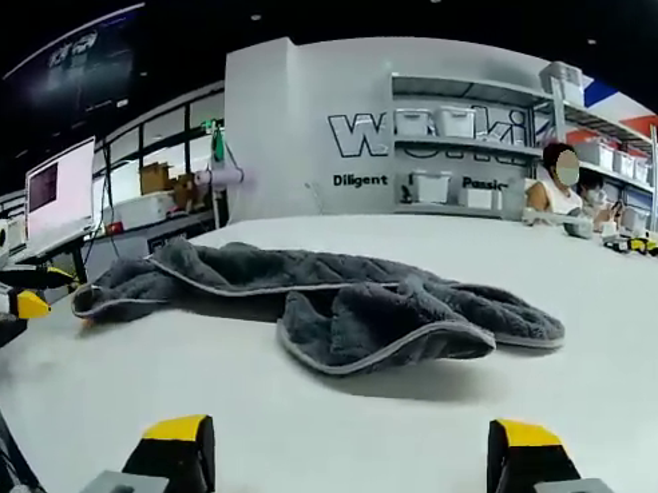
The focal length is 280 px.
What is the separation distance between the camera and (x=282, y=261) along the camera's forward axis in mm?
283

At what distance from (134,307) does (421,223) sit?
0.82m

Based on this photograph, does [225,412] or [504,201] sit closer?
[225,412]

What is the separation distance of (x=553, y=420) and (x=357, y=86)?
3.00m

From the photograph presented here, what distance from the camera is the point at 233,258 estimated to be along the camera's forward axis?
0.31 m

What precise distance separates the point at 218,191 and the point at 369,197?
57.93 inches

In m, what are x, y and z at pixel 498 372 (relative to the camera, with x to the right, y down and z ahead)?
(0.126, 0.091, 0.168)

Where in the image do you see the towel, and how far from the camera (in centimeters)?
(337, 298), 23.6 centimeters

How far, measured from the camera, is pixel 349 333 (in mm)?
204

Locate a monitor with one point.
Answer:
[59,191]

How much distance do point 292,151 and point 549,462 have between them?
111.03 inches

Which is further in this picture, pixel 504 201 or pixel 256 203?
pixel 256 203

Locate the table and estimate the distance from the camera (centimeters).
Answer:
[324, 412], 15.3 centimeters

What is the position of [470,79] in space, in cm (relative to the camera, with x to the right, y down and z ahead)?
(110.3, -144.0, 183.5)

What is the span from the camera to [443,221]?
3.045 ft

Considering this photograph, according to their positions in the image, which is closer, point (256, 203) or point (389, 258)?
point (389, 258)

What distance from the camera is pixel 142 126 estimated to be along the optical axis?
363.6 centimetres

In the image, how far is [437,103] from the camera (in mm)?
2391

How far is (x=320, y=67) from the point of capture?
2.56 meters

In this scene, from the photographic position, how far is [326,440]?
0.427ft
